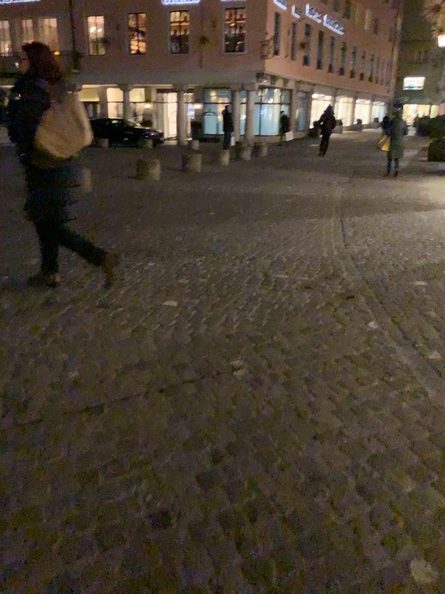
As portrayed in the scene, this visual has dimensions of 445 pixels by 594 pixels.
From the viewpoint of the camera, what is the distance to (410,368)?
2.59 metres

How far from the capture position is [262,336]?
294 cm

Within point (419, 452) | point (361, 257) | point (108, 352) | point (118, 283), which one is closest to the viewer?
point (419, 452)

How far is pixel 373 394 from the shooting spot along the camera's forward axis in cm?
234

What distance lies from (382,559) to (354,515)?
0.57 feet

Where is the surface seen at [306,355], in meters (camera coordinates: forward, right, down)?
(2.72, 0.47, 0.36)

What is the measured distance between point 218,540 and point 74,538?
0.45 m

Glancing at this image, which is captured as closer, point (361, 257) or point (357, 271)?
point (357, 271)

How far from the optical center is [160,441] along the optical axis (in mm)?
1987

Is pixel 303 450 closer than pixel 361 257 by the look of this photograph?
Yes

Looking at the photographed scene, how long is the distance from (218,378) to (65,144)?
1.76 m

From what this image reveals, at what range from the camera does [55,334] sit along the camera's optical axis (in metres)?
2.96

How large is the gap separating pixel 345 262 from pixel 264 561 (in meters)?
3.41

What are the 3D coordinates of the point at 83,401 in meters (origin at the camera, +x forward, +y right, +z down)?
(2.26, -0.64, 0.51)

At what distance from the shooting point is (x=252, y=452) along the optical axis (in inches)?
75.3

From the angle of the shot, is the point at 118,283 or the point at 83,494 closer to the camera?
the point at 83,494

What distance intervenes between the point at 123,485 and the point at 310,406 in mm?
912

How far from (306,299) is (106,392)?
5.67 ft

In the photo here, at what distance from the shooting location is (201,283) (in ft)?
12.7

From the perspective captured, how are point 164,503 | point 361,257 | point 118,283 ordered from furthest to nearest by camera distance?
1. point 361,257
2. point 118,283
3. point 164,503

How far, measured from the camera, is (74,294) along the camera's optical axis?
360 cm

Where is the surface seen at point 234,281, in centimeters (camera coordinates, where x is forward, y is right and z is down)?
(395, 10, -8)

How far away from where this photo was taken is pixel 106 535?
60.4 inches
